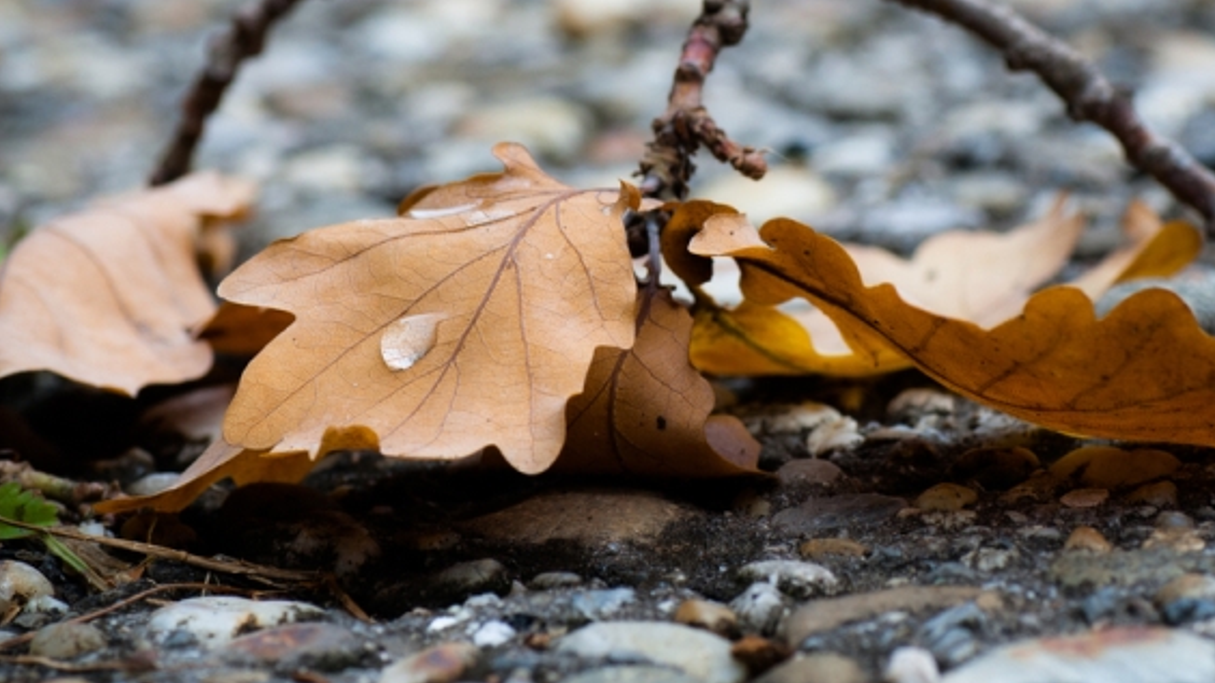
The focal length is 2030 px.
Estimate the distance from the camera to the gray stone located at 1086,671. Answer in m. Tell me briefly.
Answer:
It's about 0.222 m away.
